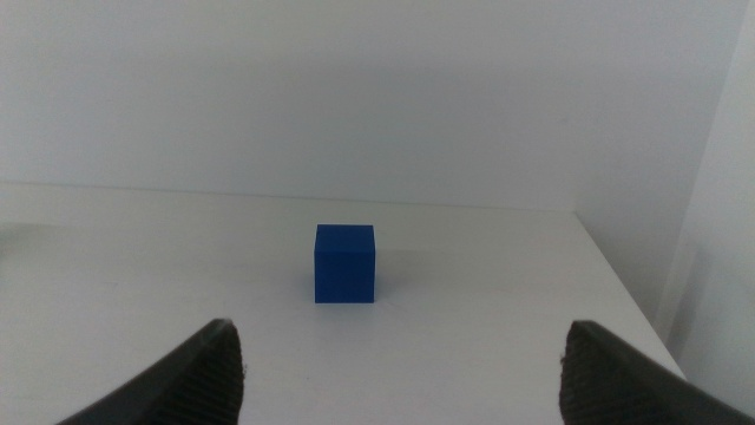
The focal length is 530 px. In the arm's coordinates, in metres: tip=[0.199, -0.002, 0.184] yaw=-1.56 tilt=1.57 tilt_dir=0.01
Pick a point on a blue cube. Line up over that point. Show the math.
Blue cube: at (343, 265)
Going straight down, the gripper lands: below the image
Offset right in the image ≈ -0.032 m
Offset up in the image ≈ 0.294 m
Image right, in the arm's axes = (cos(yaw), sin(yaw)) = (cos(-1.56), sin(-1.56)) = (0.011, -1.000)
Image up, in the arm's axes = (-sin(yaw), cos(yaw)) = (1.000, 0.011)
Move = offset right · image right + offset up · image up = -0.032 · (0.011, -1.000) + 0.294 · (1.000, 0.011) = (0.294, 0.035) m
New position = tip + move = (0.199, -0.002) + (0.294, 0.035) = (0.493, 0.033) m
Distance to move = √(0.294² + 0.035²) = 0.296 m
Already lined up (within 0.02 m)? 0.296 ≥ 0.02, so no
